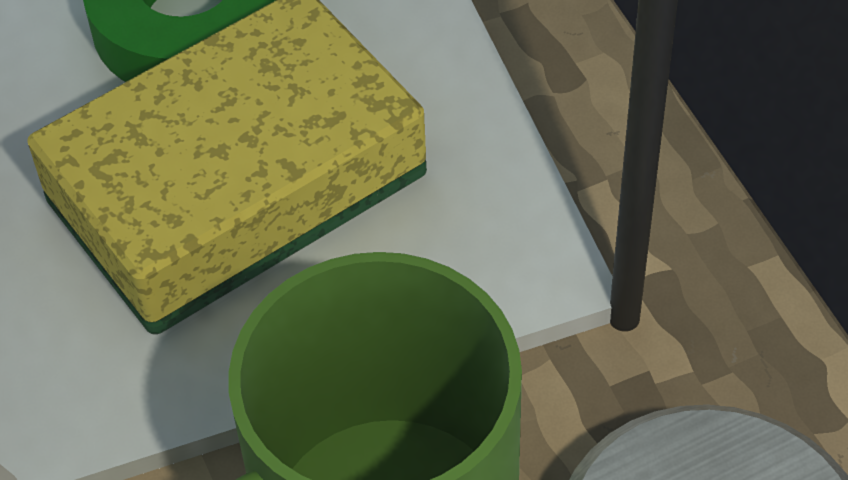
Q: In this picture, how far from the camera is the point at <211, 185>, in mm? A rough figure will do. Format: JSON
A: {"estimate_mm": 554}
Q: How far is the point at <304, 426> to the point at <328, 403>, in mm? A rough figure will do. Format: JSON
A: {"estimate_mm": 9}
Q: Tell me the distance between the point at <211, 185> and the sponge at <229, 158>. In mm, please. A rough figure will do. Format: JSON
A: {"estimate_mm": 11}
Q: Distance of the sponge at <229, 158> from camera < 1100 millimetres? Format: JSON
A: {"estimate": true}
